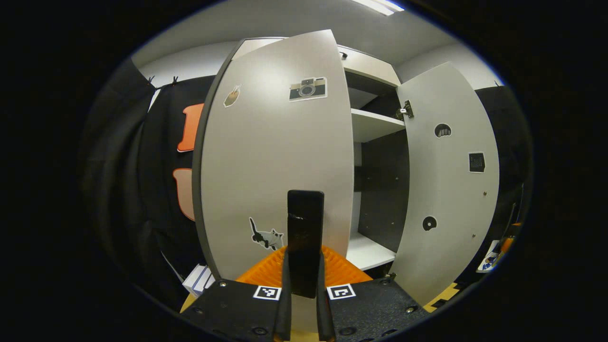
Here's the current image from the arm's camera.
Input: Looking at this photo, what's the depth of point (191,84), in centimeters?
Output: 50.8 centimeters.
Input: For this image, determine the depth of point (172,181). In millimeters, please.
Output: 492 millimeters.
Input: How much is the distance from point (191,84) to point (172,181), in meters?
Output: 0.583 meters.
